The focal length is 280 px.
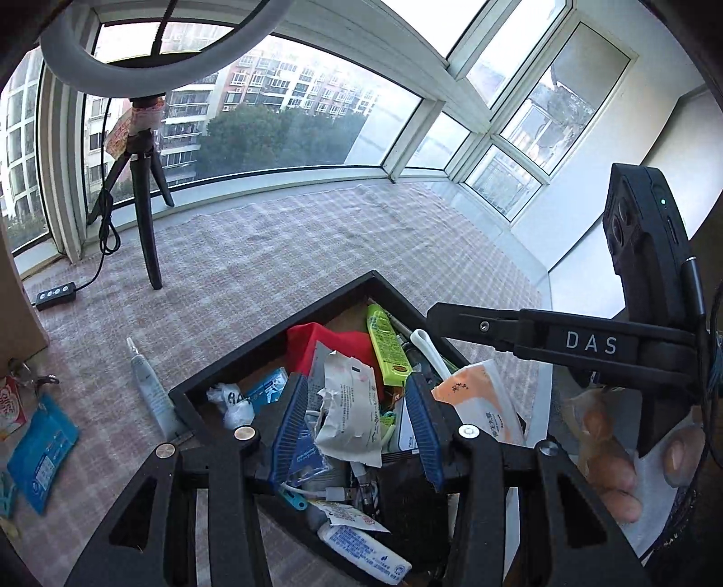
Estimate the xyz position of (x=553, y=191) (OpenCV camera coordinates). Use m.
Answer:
(1.002, -0.586, 1.067)

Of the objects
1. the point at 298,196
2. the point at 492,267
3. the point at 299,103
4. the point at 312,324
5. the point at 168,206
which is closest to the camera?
the point at 312,324

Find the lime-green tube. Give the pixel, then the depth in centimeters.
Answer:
(387, 345), 32.5 centimeters

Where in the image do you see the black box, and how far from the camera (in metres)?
(270, 339), 0.263 metres

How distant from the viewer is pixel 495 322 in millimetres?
120

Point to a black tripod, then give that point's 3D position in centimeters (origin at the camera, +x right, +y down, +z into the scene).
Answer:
[144, 211], at (-22.7, -10.0, 21.9)

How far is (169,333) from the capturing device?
0.830 feet

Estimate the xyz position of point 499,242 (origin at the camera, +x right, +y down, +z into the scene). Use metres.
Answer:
(0.591, -0.265, 1.028)

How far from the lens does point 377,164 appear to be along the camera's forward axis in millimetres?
818

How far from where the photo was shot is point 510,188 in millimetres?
1245

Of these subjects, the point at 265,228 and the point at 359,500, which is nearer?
the point at 359,500

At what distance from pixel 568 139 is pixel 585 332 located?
1.564m

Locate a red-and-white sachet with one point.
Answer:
[9, 406]

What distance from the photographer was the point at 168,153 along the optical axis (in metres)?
0.305

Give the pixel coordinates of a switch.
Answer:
(56,296)

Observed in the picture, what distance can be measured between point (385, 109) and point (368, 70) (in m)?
0.172

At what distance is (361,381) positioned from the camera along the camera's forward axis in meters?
0.239

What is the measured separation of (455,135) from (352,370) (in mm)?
1292

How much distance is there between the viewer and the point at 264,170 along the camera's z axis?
1.628 feet

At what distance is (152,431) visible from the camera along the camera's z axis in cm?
18.6

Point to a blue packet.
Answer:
(38,446)

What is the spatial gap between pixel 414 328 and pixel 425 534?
0.273 meters

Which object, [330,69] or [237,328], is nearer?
[237,328]
